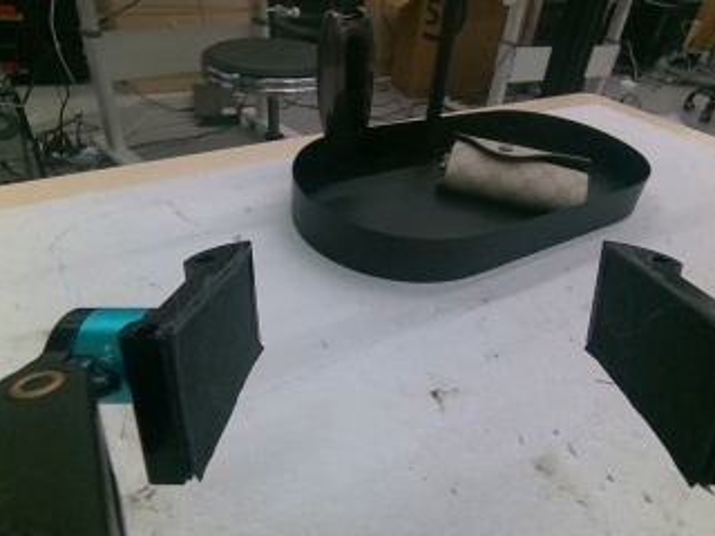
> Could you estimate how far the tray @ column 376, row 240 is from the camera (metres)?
It's roughly 0.264 metres from the lens.
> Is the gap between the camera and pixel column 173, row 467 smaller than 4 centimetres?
No
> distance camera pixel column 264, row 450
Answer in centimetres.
Close to 18.6 centimetres.
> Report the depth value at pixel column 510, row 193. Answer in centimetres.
Its depth is about 35.1 centimetres.
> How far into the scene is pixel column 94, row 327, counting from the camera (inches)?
3.2 inches from the camera.
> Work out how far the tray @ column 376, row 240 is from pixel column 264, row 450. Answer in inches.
Just about 4.9 inches.
